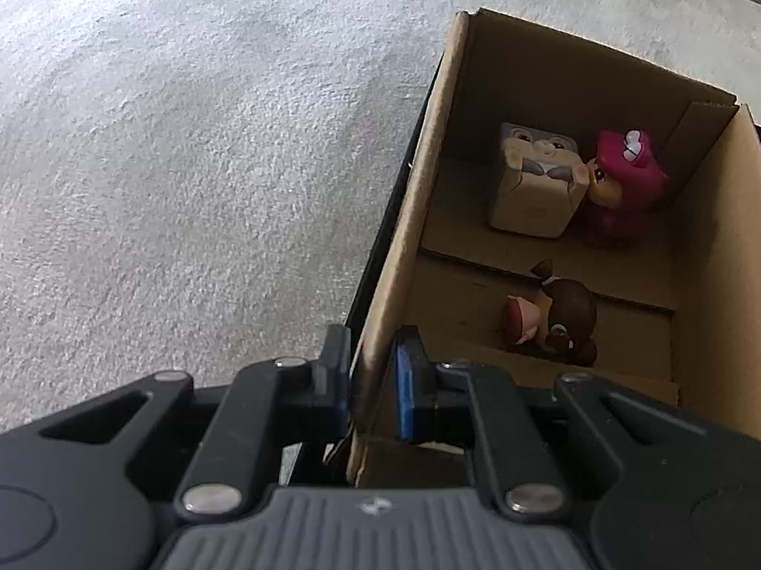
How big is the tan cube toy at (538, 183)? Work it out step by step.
Actual size ~ 5.2 cm
Endpoints: (529, 234), (548, 132)
Apparent size = sqrt((548 - 529)**2 + (234 - 132)**2) = 104 px
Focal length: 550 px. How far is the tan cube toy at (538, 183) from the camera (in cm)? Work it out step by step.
Depth = focal length * actual size / apparent size = 550 * 5.2 / 104 = 27.5 cm
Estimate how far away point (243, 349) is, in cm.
23.4
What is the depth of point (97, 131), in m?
0.312
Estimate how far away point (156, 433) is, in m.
0.073
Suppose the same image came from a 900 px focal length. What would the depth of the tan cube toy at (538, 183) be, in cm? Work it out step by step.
Depth = focal length * actual size / apparent size = 900 * 5.2 / 104 = 45.0 cm
